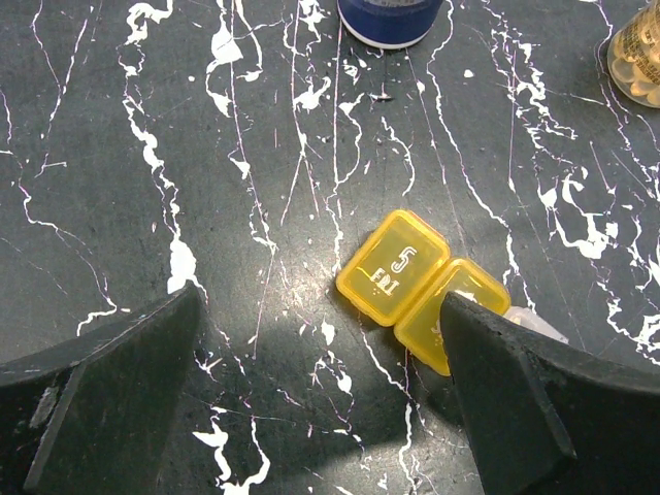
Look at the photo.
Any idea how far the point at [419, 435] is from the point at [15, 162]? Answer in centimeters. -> Roughly 20.9 centimeters in a straight line.
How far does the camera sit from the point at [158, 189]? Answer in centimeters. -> 17.8 centimeters.
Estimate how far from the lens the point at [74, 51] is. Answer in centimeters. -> It's 18.7 centimeters away.
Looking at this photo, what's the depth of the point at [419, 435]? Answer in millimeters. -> It's about 167 millimeters away.
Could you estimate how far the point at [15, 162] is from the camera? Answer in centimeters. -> Roughly 17.5 centimeters.
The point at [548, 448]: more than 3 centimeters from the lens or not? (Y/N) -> Y
